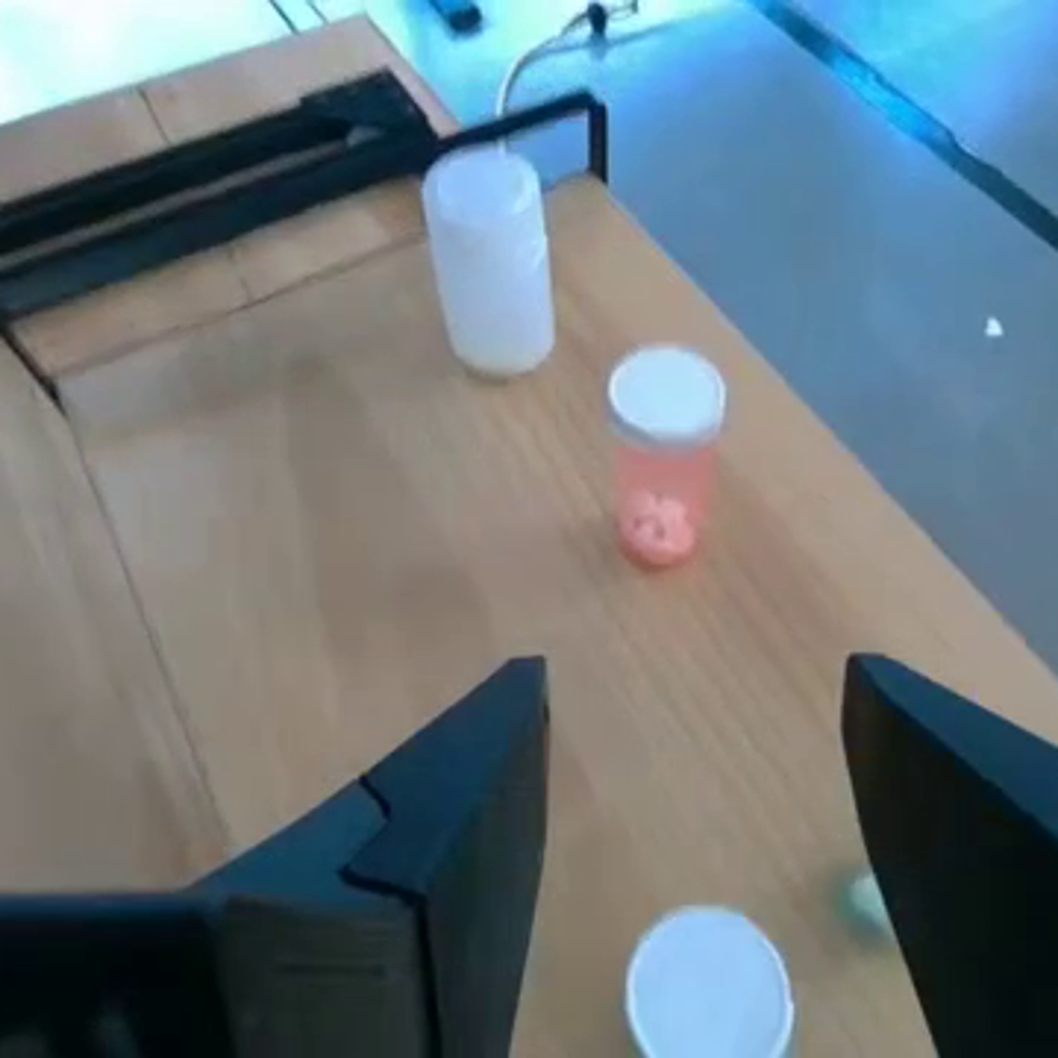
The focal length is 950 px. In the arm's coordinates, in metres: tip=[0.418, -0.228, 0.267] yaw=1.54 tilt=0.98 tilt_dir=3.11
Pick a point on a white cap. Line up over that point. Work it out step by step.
White cap: at (709, 985)
Going straight down, the gripper lands at: (672, 942)
Gap right in the picture: about 0.003 m
Gap up in the picture: about -0.021 m
Picture right, in the arm's axes = (cos(yaw), sin(yaw)) = (cos(1.54), sin(1.54)) = (0.031, 1.000)
Picture up, in the arm's axes = (-sin(yaw), cos(yaw)) = (-1.000, 0.031)
Move = gap right * picture right + gap up * picture up = 0.003 * (0.031, 1.000) + (-0.021) * (-1.000, 0.031) = (0.021, 0.002) m
Target = tip + move = (0.418, -0.228) + (0.021, 0.002) = (0.439, -0.226) m
Length of the move = sqrt(0.021^2 + 0.002^2) = 0.021 m
Lined up already (within 0.02 m)? 0.021 >= 0.02, so no
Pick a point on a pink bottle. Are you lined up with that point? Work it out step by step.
Pink bottle: at (665, 380)
Going straight down, the gripper lands at: (672, 942)
Gap right in the picture: about -0.001 m
Gap up in the picture: about 0.106 m
Picture right, in the arm's axes = (cos(yaw), sin(yaw)) = (cos(1.54), sin(1.54)) = (0.031, 1.000)
Picture up, in the arm's axes = (-sin(yaw), cos(yaw)) = (-1.000, 0.031)
Move = gap right * picture right + gap up * picture up = -0.001 * (0.031, 1.000) + 0.106 * (-1.000, 0.031) = (-0.106, 0.002) m
Target = tip + move = (0.418, -0.228) + (-0.106, 0.002) = (0.312, -0.226) m
Length of the move = sqrt((-0.106)^2 + 0.002^2) = 0.106 m
Lined up (within 0.02 m)? 0.106 >= 0.02, so no
